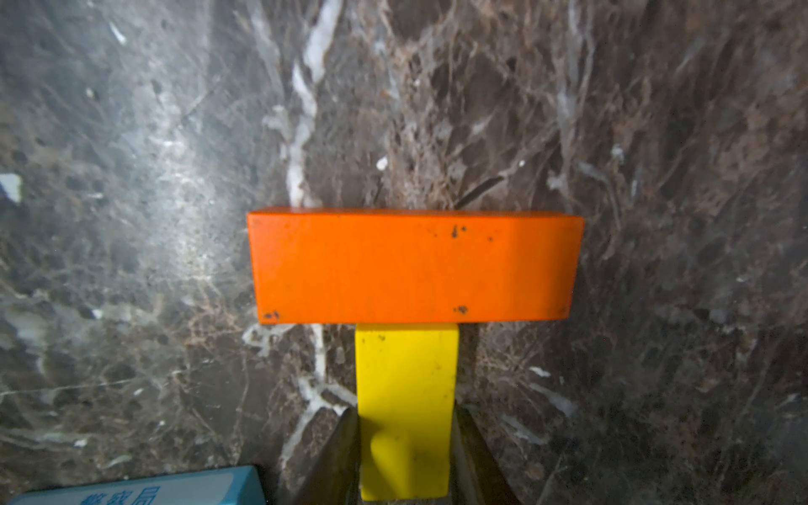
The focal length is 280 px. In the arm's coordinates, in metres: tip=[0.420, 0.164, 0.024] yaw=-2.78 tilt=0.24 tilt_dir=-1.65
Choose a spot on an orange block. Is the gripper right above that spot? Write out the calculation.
Orange block: pixel (416, 267)
Spot straight below the gripper: (401, 421)
Gap right in the picture: about 0.002 m
Gap up in the picture: about 0.051 m
Picture right, in the arm's axes = (cos(yaw), sin(yaw)) = (cos(-2.78), sin(-2.78)) = (-0.935, -0.354)
Picture up, in the arm's axes = (-sin(yaw), cos(yaw)) = (0.354, -0.935)
Move = gap right * picture right + gap up * picture up = 0.002 * (-0.935, -0.354) + 0.051 * (0.354, -0.935) = (0.016, -0.048) m
Target = tip + move = (0.420, 0.164) + (0.016, -0.048) = (0.436, 0.116) m
Length of the move = sqrt(0.016^2 + (-0.048)^2) = 0.051 m
Lined up (within 0.02 m)? 0.051 >= 0.02, so no
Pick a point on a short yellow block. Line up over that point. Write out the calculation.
Short yellow block: pixel (407, 371)
Spot straight below the gripper: (401, 421)
Gap right in the picture: about 0.001 m
Gap up in the picture: about 0.022 m
Picture right, in the arm's axes = (cos(yaw), sin(yaw)) = (cos(-2.78), sin(-2.78)) = (-0.935, -0.354)
Picture up, in the arm's axes = (-sin(yaw), cos(yaw)) = (0.354, -0.935)
Move = gap right * picture right + gap up * picture up = 0.001 * (-0.935, -0.354) + 0.022 * (0.354, -0.935) = (0.007, -0.021) m
Target = tip + move = (0.420, 0.164) + (0.007, -0.021) = (0.427, 0.143) m
Length of the move = sqrt(0.007^2 + (-0.021)^2) = 0.022 m
Lined up already (within 0.02 m)? 0.022 >= 0.02, so no
